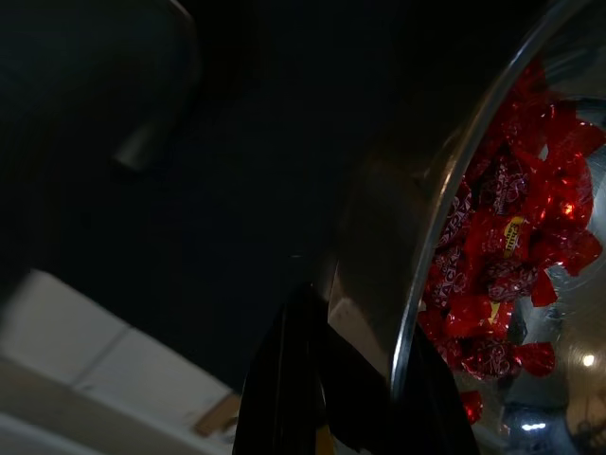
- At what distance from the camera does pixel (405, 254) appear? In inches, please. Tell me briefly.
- Looking through the camera, pixel (405, 254) is about 2.5 in away.
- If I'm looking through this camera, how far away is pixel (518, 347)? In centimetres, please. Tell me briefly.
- Pixel (518, 347) has a depth from the camera of 16.9 cm.
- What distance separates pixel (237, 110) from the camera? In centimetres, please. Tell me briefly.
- From where the picture was taken, pixel (237, 110) is about 29.9 cm away.
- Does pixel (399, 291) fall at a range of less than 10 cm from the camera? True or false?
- true
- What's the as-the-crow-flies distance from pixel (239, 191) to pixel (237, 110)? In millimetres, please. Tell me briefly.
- The direct distance between pixel (239, 191) and pixel (237, 110) works out to 65 mm.
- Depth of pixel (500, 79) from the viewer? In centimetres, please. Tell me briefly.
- Seen from the camera, pixel (500, 79) lies at a depth of 6.3 cm.
